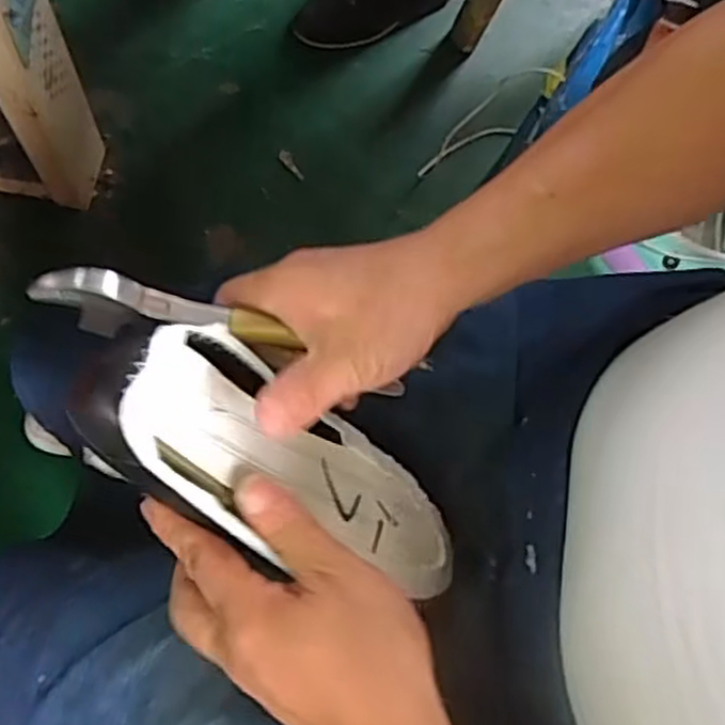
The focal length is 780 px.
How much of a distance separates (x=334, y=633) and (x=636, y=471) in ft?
0.46

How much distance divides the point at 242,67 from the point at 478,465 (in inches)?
34.37

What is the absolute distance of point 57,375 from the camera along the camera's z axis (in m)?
0.51

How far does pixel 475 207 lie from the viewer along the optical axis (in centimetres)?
36.6

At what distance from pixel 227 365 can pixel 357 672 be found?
0.14 m

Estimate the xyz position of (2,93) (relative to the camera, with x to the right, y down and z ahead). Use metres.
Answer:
(-0.373, -0.278, 0.747)

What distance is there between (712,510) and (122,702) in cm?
30.7

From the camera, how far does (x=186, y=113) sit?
3.562 ft

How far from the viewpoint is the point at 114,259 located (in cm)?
101.2

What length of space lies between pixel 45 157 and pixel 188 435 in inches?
26.58

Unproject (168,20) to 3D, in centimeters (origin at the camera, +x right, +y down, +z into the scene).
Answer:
(-29.8, -52.1, 111.2)

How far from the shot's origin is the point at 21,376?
0.50 metres

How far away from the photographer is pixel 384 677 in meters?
0.32

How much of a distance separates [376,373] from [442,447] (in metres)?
0.11

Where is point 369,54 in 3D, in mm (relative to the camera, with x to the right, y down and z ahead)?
(6, -473, 1155)

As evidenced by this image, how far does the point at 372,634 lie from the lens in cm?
33.0

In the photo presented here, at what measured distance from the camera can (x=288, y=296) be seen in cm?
36.2

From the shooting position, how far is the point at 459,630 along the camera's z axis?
0.44m
